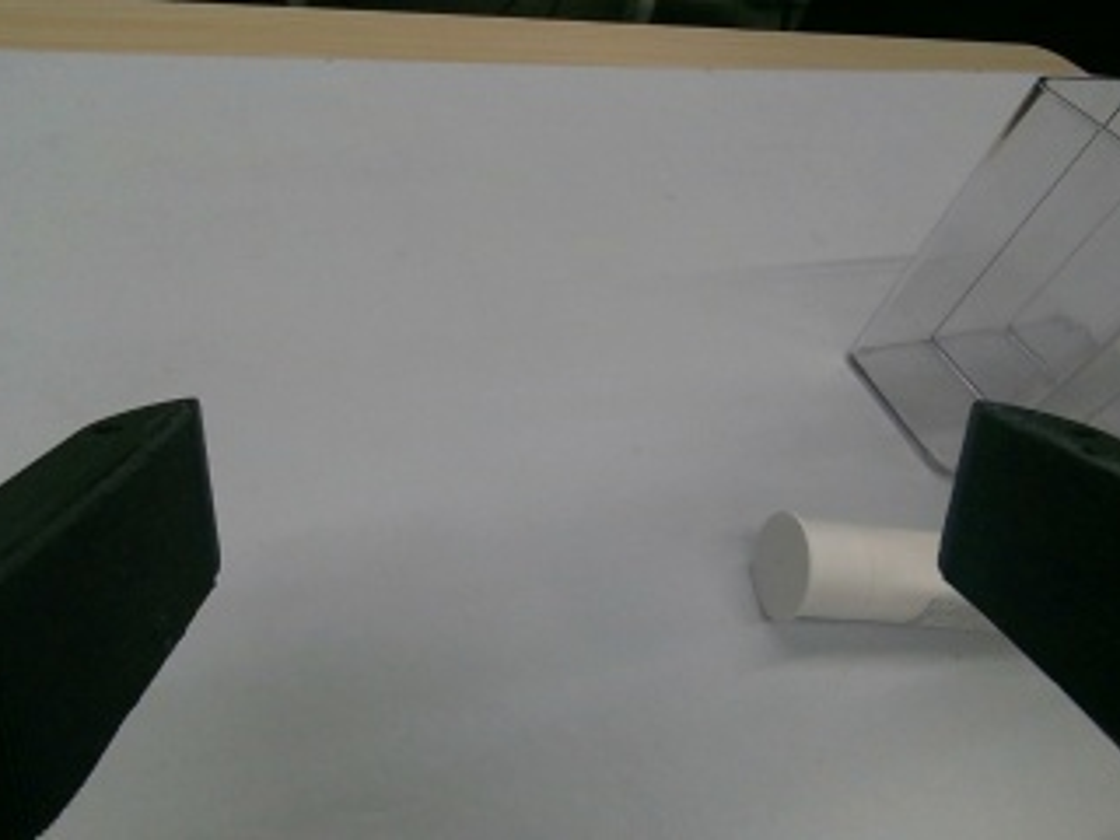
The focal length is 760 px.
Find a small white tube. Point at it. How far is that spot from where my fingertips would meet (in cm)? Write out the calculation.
Where the fingertips would meet: pixel (597, 463), depth ≈ 11.2 cm
Small white tube: pixel (852, 572), depth ≈ 18.0 cm
Forward = object depth - fingertip depth = 18.0 - 11.2 = 6.8 cm
Right of the fingertips ≈ 6.7 cm
Down from the fingertips ≈ 3.0 cm
Total distance = sqrt(forward^2 + right^2 + down^2) = sqrt(6.8^2 + 6.7^2 + 3.0^2) = 10.0 cm
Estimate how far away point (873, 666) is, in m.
0.191
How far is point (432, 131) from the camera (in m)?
0.312
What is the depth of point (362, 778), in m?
0.149
